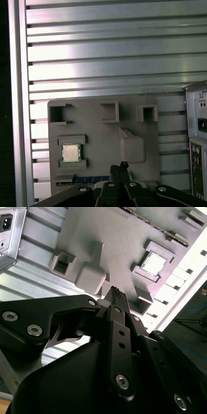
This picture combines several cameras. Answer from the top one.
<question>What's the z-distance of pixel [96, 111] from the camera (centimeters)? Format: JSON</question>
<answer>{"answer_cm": 34.4}</answer>
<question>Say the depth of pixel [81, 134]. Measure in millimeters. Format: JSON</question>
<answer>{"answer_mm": 343}</answer>
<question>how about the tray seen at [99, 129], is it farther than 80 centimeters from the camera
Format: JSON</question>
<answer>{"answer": false}</answer>
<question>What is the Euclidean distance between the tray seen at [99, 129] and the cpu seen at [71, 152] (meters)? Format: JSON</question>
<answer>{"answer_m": 0.070}</answer>
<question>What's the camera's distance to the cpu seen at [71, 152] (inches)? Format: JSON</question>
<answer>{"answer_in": 12.9}</answer>
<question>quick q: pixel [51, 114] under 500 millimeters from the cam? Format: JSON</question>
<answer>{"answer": true}</answer>
